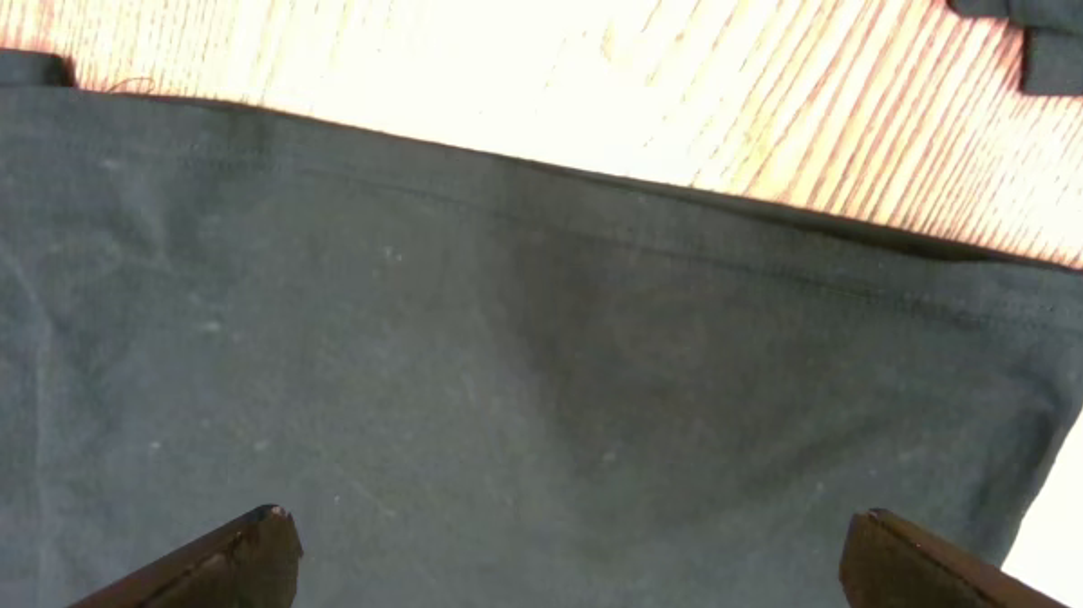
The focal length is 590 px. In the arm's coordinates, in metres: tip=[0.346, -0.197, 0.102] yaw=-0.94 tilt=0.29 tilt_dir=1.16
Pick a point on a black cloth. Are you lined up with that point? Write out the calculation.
Black cloth: at (572, 386)
Going straight down, the gripper lands at: (620, 369)
Offset right in the image: about -0.016 m
Offset up in the image: about -0.007 m
Image right, in the arm's axes = (cos(yaw), sin(yaw)) = (cos(-0.94), sin(-0.94)) = (0.590, -0.808)
Image up, in the arm's axes = (-sin(yaw), cos(yaw)) = (0.808, 0.590)
Move = offset right * image right + offset up * image up = -0.016 * (0.590, -0.808) + (-0.007) * (0.808, 0.590) = (-0.015, 0.009) m
Target = tip + move = (0.346, -0.197) + (-0.015, 0.009) = (0.331, -0.188) m
Length of the move = sqrt((-0.015)^2 + 0.009^2) = 0.017 m
Lined up (within 0.02 m)? 0.017 < 0.02, so yes
